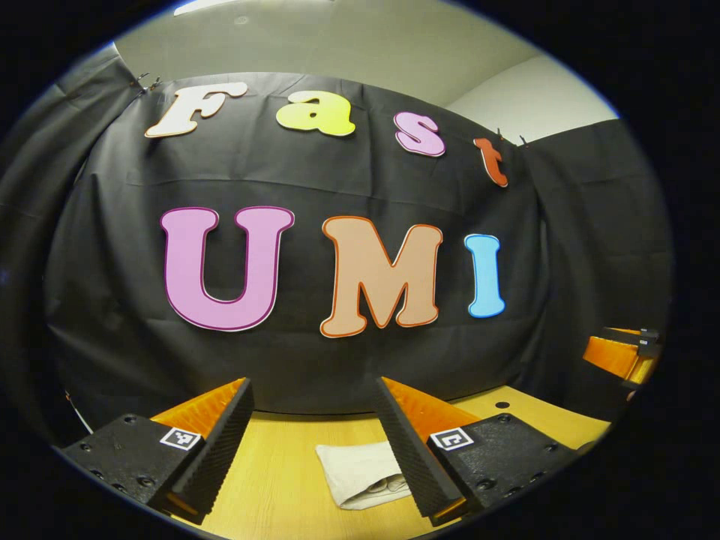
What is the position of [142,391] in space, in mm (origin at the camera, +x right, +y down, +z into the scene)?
(-550, 372, 349)

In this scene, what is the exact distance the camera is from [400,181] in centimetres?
60.6

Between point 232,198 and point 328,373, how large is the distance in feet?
1.700

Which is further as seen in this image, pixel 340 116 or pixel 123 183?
pixel 340 116

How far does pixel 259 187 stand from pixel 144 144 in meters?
0.392

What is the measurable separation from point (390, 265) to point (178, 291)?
1.619ft

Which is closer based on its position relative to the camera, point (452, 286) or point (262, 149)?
point (262, 149)

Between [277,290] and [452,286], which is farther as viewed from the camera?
[452,286]

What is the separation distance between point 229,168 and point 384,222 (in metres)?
0.402

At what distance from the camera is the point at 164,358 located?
1.304 ft

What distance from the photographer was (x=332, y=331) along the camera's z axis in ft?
1.702

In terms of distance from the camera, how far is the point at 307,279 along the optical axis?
509mm

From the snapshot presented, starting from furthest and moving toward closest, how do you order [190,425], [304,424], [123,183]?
[304,424] → [123,183] → [190,425]

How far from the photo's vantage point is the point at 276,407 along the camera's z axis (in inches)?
19.45

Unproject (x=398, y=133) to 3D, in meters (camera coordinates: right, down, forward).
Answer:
(0.138, -0.470, 0.624)

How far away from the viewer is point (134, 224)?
36.4 centimetres

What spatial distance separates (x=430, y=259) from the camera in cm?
60.0

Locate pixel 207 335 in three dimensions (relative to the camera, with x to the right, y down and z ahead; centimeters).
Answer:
(-33.4, 16.8, 43.7)

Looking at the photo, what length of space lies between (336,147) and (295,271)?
0.384 m

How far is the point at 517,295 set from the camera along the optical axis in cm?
70.8

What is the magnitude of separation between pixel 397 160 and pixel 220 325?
26.19 inches

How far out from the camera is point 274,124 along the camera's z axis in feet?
1.628

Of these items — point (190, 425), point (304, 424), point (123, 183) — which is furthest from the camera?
point (304, 424)
